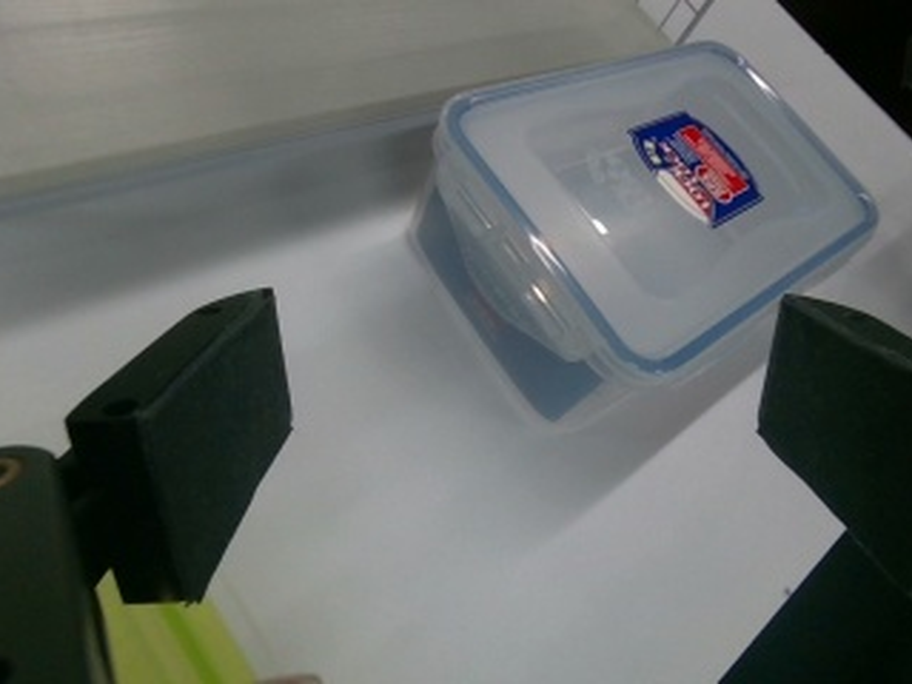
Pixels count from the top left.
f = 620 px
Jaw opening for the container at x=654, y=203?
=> Looks like 120 mm.
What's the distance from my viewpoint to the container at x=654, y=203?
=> Its depth is about 224 mm.
